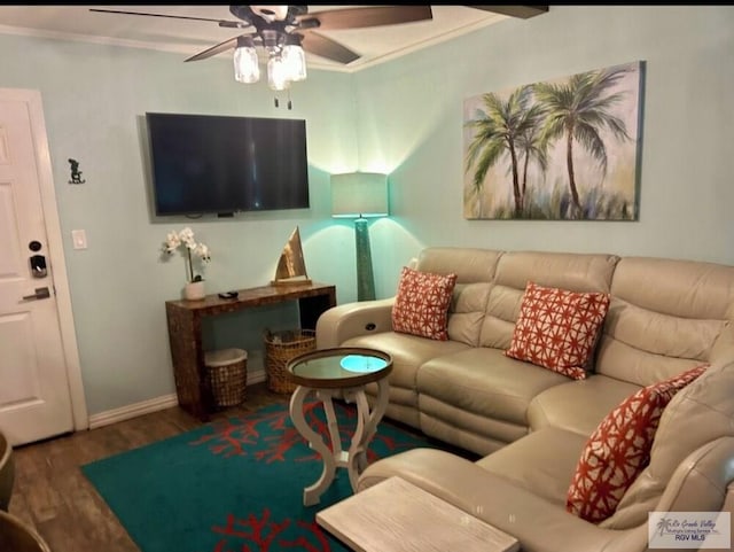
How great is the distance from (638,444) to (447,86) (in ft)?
9.45

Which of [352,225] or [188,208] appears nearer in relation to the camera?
[188,208]

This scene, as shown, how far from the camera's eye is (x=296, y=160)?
3.93 m

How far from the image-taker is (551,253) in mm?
2982

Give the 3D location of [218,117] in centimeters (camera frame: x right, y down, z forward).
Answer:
(-101, -108, 352)

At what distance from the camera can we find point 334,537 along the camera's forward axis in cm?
125

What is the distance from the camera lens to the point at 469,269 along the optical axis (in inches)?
131

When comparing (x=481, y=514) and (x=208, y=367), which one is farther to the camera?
(x=208, y=367)

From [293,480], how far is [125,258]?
1842mm

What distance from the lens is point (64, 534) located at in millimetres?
2234

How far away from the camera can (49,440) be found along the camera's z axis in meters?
3.17

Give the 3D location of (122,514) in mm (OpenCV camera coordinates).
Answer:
(-1107, 1078, 2340)

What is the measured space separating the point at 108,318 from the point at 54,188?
857mm

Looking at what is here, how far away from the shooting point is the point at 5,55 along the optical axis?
9.46 feet

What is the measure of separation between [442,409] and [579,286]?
961mm

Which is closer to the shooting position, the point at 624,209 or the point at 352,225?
the point at 624,209

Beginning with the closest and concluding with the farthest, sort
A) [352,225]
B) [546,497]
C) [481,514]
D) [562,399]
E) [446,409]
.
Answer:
[481,514] < [546,497] < [562,399] < [446,409] < [352,225]

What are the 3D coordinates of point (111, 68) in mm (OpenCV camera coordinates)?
(-1585, -1289, 3215)

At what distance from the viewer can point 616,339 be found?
254 cm

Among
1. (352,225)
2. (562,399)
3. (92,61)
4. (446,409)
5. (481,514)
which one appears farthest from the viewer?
(352,225)

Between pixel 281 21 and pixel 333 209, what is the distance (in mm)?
1938

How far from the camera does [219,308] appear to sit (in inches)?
131

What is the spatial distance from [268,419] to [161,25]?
2.43 m
